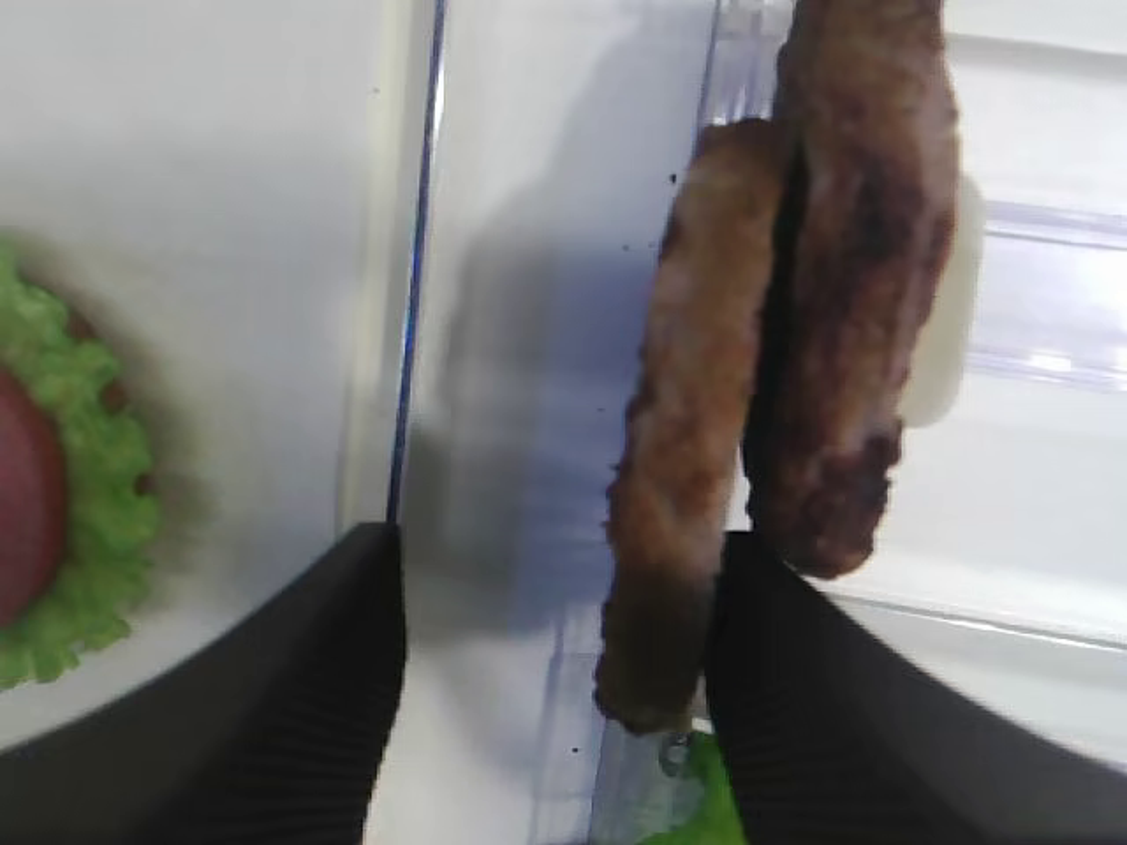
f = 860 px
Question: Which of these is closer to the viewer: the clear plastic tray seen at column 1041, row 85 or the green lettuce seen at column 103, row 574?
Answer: clear plastic tray

